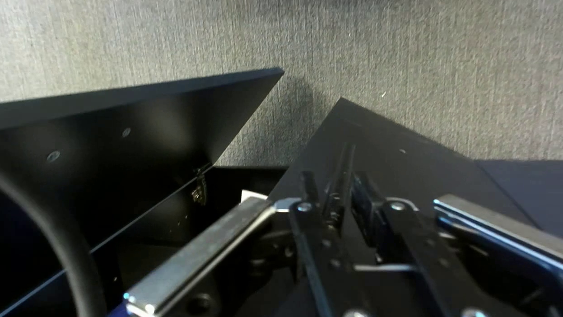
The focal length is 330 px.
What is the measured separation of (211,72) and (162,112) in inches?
24.03

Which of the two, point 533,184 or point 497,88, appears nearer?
point 533,184

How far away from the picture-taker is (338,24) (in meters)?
0.814

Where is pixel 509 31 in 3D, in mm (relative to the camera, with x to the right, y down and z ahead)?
(496, -277, 726)

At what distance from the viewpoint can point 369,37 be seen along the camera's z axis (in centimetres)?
80.5

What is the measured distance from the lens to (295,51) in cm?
85.8

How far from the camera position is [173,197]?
723 mm

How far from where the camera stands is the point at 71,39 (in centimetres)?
101.2

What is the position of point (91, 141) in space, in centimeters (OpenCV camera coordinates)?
(-15.8, -1.4, 27.5)

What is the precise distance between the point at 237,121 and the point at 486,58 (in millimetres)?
581

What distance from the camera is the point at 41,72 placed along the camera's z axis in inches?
42.51

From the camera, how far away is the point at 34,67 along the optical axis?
1081 mm

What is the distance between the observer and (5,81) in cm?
113.2

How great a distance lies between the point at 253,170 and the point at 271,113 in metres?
0.178

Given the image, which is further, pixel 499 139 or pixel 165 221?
pixel 499 139

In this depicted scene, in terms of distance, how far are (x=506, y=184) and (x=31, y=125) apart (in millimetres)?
702

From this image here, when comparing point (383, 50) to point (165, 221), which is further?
point (383, 50)

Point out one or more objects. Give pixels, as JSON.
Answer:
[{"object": "door handle", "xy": [346, 163]}]
